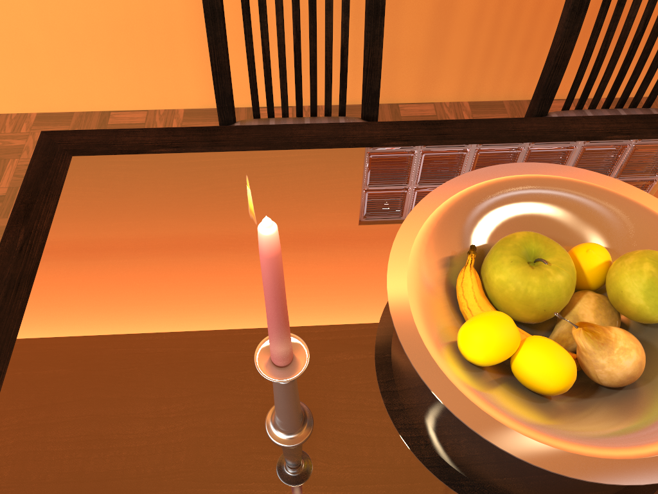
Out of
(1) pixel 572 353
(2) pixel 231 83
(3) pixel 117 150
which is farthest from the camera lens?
(2) pixel 231 83

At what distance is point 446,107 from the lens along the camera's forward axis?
1.69 m

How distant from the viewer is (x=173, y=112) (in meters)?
1.65

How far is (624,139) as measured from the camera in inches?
29.8

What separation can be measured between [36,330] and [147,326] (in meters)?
0.11

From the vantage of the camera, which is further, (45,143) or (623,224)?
(45,143)

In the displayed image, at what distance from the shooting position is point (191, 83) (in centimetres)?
160

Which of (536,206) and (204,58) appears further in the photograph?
(204,58)

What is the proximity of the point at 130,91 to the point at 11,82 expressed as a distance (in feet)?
1.03

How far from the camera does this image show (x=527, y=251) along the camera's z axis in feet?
1.75

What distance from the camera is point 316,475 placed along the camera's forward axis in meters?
0.49

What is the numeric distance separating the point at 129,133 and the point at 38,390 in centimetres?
36

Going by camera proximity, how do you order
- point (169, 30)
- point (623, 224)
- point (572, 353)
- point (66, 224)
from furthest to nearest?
point (169, 30) > point (66, 224) > point (623, 224) > point (572, 353)

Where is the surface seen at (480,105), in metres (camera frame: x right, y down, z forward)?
(0.45, -0.42, 1.69)

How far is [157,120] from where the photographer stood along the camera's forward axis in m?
1.63

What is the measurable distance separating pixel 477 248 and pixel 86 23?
1.28 meters

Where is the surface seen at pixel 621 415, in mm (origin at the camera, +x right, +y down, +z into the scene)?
(241, 139, 470)

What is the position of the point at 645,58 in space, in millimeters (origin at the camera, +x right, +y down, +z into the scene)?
(551, -327, 992)

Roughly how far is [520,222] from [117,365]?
432 mm

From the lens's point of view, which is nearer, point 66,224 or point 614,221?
point 614,221

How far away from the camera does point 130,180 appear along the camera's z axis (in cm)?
70

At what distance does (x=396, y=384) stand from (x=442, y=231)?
156 millimetres

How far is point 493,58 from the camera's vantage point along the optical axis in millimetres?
1589
